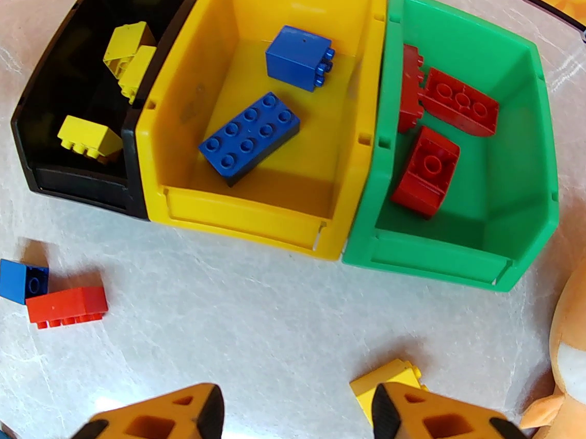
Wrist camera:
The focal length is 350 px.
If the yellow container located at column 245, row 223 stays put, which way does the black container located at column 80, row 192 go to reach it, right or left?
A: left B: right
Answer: B
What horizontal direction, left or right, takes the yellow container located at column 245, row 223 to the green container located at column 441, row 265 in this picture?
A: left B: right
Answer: B
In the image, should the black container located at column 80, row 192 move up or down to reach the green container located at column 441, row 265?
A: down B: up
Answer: A
